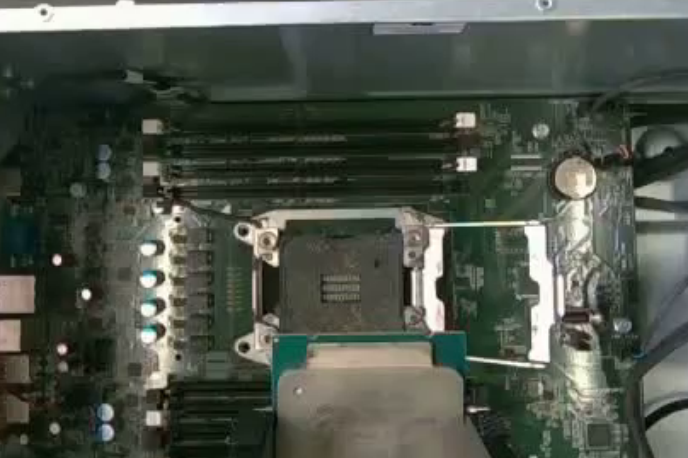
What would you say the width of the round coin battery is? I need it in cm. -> Around 2.2 centimetres, I'd say.
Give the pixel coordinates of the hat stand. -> This photo doesn't show any hat stand.
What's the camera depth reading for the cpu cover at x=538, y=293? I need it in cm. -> Looks like 32.4 centimetres.
